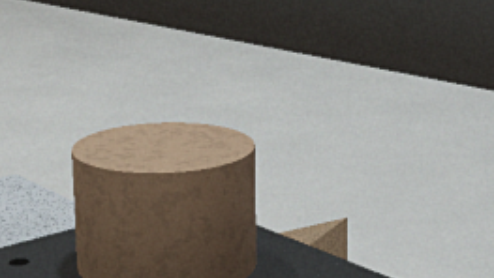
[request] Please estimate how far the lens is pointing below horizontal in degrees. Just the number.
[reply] 16
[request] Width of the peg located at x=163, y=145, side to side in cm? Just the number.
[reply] 4.3
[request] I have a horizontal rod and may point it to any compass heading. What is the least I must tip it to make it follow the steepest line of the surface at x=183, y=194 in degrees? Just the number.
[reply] 90
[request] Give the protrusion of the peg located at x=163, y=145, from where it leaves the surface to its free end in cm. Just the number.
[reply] 2.9
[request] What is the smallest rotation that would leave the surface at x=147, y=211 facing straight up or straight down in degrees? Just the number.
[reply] 90
